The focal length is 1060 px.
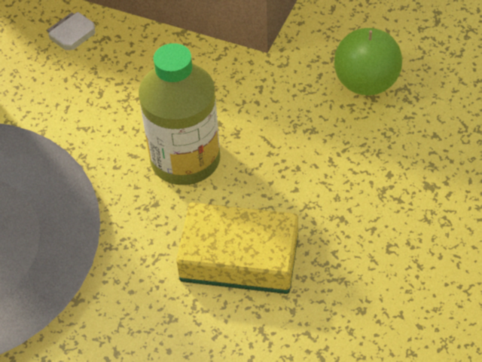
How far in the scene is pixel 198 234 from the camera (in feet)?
2.790

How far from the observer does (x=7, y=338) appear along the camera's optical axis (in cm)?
82.2

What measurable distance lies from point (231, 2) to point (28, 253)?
0.296m

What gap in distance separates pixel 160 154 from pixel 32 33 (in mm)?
233

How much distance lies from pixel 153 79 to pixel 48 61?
0.664 ft

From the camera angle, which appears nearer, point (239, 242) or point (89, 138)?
point (239, 242)

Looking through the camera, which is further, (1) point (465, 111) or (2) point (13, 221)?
(1) point (465, 111)

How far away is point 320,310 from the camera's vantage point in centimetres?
84.1

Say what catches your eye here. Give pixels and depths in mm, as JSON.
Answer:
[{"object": "plug", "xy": [71, 31], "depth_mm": 1024}]

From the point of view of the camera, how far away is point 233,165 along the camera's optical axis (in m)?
0.931

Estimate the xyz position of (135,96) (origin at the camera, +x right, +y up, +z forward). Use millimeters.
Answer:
(-97, 79, 984)

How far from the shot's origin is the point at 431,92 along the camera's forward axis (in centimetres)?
97.3

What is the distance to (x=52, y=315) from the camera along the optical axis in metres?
0.831

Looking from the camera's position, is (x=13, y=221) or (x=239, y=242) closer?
(x=239, y=242)

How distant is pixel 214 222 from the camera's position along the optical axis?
85.7 cm

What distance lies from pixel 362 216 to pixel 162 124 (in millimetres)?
186

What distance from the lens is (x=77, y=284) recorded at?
2.779 feet

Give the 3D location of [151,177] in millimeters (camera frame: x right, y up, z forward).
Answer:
(-79, 3, 927)
